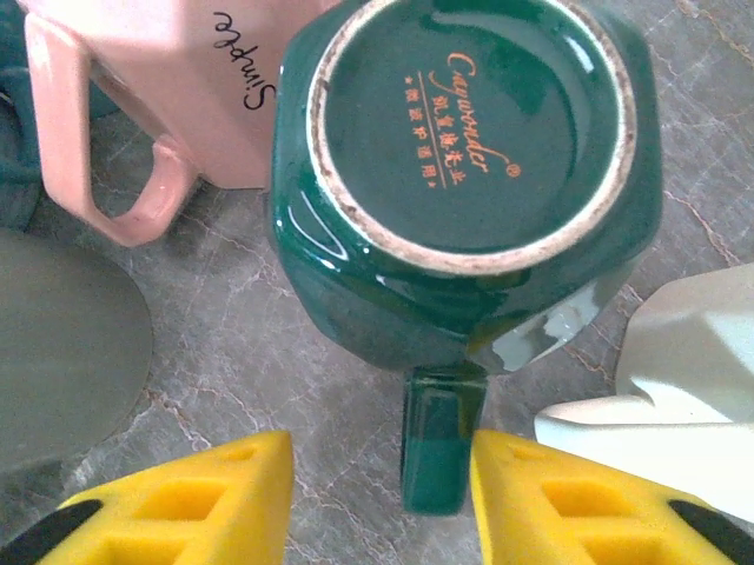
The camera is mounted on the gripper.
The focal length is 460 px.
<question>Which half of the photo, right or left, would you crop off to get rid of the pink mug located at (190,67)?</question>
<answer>left</answer>
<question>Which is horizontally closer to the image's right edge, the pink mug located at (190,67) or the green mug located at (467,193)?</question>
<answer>the green mug</answer>
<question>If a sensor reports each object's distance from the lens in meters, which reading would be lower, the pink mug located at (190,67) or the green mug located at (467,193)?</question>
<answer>the green mug</answer>
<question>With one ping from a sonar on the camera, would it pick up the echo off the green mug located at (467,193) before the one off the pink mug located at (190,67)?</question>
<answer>yes</answer>
